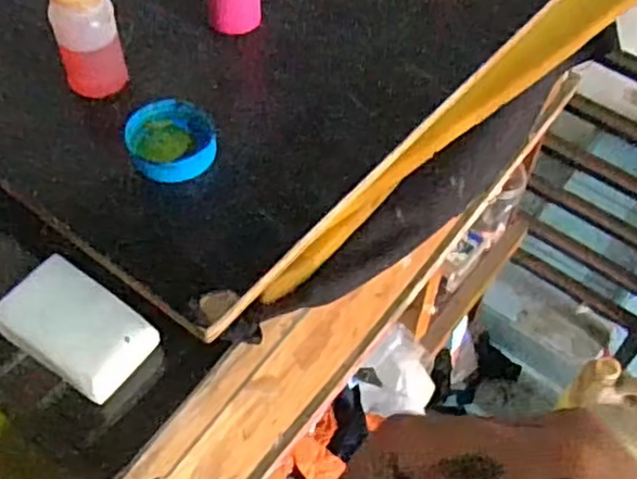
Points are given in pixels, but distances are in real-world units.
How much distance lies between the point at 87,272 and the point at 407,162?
0.800ft

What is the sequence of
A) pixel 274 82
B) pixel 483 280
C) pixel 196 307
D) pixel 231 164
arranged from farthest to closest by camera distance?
pixel 483 280 > pixel 274 82 > pixel 231 164 > pixel 196 307

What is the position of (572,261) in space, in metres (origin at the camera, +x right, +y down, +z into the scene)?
(0.511, 0.044, 1.443)

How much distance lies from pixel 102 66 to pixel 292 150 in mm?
150

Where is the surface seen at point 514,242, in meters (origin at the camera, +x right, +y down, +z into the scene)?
(0.361, 0.006, 1.323)

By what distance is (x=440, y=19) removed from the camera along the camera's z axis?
0.650m

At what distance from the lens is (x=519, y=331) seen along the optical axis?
1531mm

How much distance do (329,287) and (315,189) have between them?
0.071m

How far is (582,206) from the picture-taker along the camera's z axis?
1.392 m

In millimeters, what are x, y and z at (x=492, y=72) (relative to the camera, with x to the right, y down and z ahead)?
(139, -134, 584)

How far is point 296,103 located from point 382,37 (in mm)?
116

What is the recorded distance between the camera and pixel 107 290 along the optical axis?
486 mm

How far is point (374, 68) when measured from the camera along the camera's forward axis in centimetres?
60.6

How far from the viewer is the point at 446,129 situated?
22.46 inches

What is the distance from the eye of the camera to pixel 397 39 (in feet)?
2.078

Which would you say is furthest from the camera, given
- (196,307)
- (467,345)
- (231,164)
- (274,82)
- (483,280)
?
(467,345)

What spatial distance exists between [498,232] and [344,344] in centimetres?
61.3

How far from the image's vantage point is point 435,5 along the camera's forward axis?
0.656 meters

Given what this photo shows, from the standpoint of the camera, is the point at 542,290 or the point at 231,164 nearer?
the point at 231,164

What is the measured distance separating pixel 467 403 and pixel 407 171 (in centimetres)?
107.7

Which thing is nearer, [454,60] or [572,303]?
[454,60]

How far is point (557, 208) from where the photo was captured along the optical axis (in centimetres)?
142.8

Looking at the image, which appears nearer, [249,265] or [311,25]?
[249,265]
